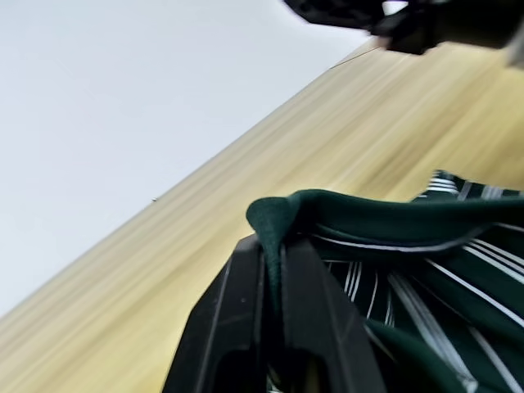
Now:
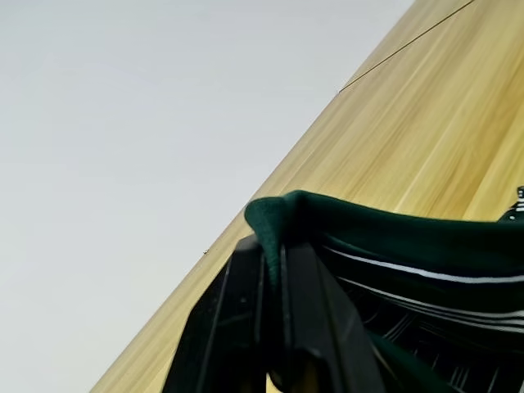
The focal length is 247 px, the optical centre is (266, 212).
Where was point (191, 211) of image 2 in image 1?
[144, 150]
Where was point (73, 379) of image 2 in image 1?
out of view
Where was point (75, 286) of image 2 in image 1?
out of view
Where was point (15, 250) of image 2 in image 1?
out of view
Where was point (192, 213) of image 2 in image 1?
[144, 152]
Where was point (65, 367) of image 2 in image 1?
out of view
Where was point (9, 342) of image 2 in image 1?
out of view
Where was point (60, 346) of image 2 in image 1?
out of view
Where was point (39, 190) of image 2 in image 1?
out of view
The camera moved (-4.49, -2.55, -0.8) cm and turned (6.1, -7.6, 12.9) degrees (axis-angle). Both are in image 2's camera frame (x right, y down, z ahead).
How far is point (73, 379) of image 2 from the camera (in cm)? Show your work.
Same point in image 1: out of view, so can't triangulate
Depth by eye ≈ 71.0 cm
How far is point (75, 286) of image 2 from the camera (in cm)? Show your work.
Same point in image 1: out of view, so can't triangulate
Depth by eye ≈ 69.8 cm
